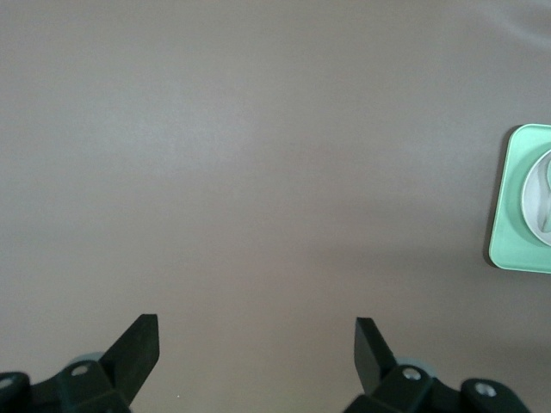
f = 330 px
the depth at the surface at <309, 298>? (Unit: centimeters)
63.9 cm

Which of the two, the surface at <430, 399> or the tray near <512, 214>, is further from the camera?
the tray near <512, 214>

Range to the surface at <62, 99>? (Unit: centimeters)
60.2 cm

depth from camera for the surface at <318, 360>
(Unit: centimeters)
65.4 cm

how far is the tray near <512, 214> from the surface at <62, 99> in real life
(Unit: centimeters)
84.9 cm

What depth would a depth sensor at the camera report for the surface at <517, 315>? (Unit: centimeters)
63.5 cm

Depth of the surface at <169, 90> from the viewer? (Unit: centimeters)
59.7 cm

